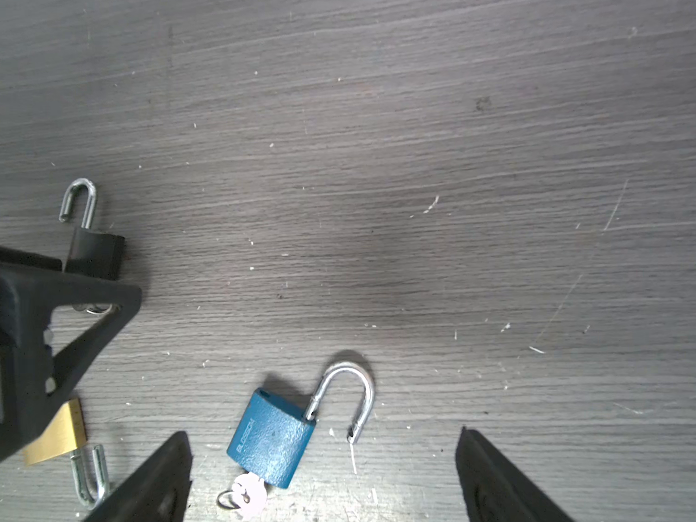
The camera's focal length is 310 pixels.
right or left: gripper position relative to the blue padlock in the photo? right
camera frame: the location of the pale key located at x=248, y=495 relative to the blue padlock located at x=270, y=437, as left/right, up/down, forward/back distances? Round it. left: 1 cm; down: 3 cm; forward: 1 cm
